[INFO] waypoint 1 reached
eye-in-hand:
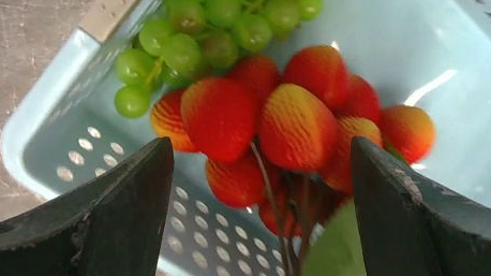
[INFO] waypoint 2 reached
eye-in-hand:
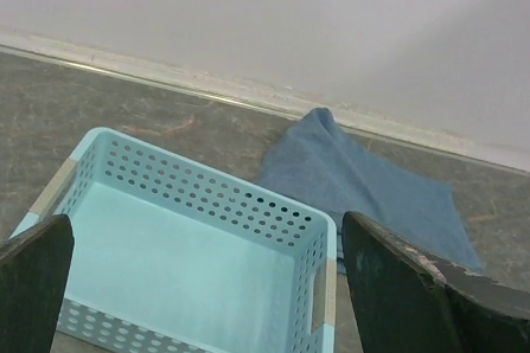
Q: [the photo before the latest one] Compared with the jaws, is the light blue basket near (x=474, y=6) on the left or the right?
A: My answer: right.
